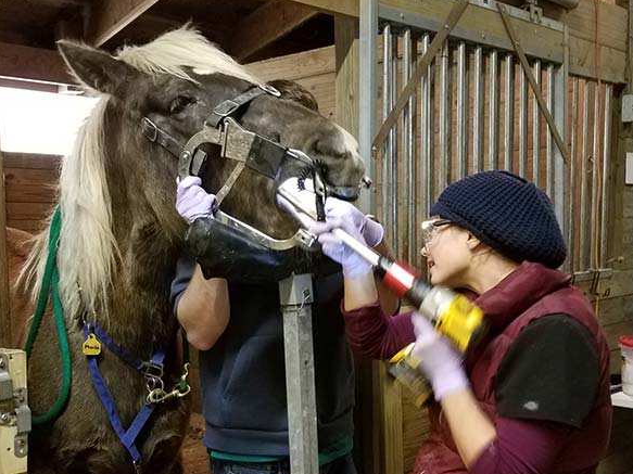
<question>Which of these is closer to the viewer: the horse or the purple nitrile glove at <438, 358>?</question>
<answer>The purple nitrile glove.</answer>
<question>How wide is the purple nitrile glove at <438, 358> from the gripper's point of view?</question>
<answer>0.08 metres.</answer>
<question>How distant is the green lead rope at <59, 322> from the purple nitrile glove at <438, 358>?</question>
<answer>1.08 metres.</answer>
